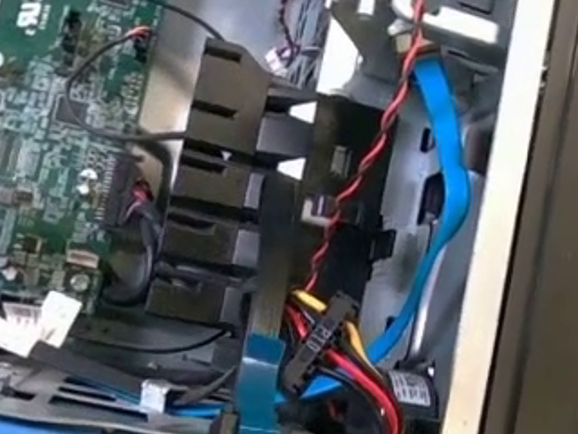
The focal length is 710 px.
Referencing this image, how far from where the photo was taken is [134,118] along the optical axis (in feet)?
1.06

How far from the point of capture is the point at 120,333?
1.040 feet

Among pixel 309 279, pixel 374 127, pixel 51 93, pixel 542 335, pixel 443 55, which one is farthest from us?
pixel 51 93

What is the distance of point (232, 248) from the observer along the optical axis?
249mm

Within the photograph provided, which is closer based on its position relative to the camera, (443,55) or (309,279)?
(443,55)

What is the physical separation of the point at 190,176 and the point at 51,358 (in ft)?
0.26

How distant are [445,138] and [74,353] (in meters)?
0.14

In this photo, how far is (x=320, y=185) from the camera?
0.25 metres

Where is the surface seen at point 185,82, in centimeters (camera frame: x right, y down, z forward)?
(-4.9, -6.3, 34.1)

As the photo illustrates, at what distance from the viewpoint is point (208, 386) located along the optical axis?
0.24 m

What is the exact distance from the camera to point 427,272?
20.4 centimetres

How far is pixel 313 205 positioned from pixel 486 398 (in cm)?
8.8

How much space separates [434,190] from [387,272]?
3.5 centimetres

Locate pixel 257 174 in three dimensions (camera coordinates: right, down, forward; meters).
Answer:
(-0.011, -0.015, 0.254)

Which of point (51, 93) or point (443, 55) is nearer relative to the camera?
point (443, 55)

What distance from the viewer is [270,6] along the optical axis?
0.35 metres

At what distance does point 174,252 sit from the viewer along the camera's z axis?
0.808ft

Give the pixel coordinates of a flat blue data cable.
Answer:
[452, 172]
